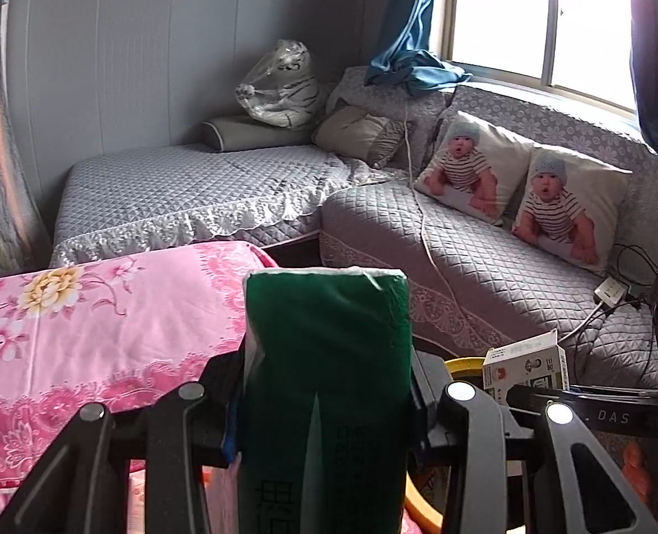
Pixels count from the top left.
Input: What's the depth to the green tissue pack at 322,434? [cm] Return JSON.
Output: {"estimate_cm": 8.0}
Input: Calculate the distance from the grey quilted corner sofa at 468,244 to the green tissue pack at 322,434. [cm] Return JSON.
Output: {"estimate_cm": 98.1}
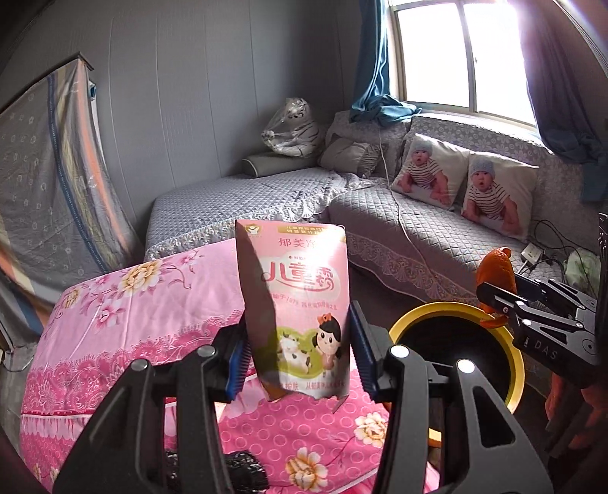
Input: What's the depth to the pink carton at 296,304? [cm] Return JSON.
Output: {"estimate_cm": 9.4}
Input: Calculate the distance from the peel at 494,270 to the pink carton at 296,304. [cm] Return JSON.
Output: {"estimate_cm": 18.2}
